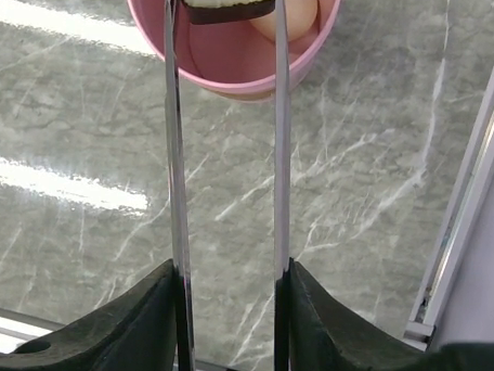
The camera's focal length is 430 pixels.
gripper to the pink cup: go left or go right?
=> left
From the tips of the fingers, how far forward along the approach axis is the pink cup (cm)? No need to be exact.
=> 24
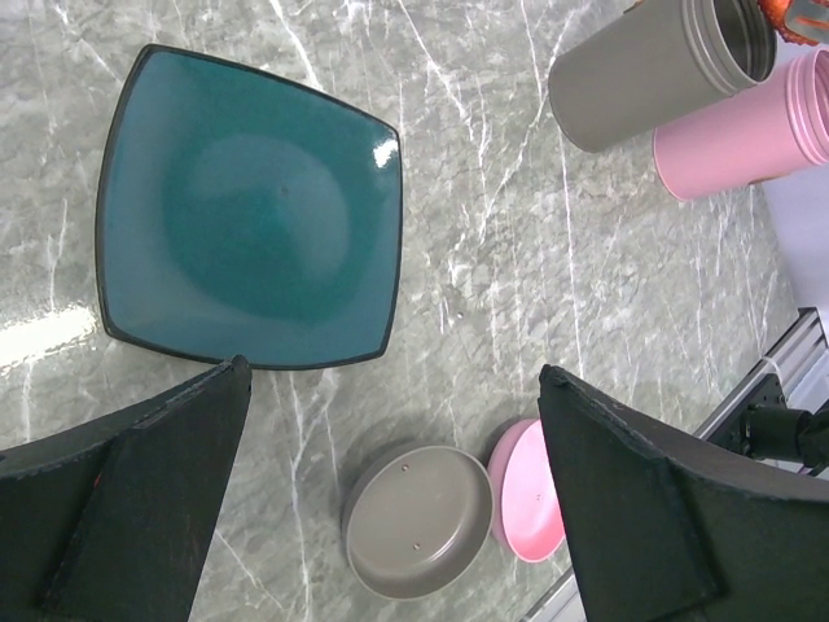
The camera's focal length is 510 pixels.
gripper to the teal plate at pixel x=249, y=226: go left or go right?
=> left
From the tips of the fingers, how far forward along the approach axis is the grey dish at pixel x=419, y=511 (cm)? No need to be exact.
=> 4
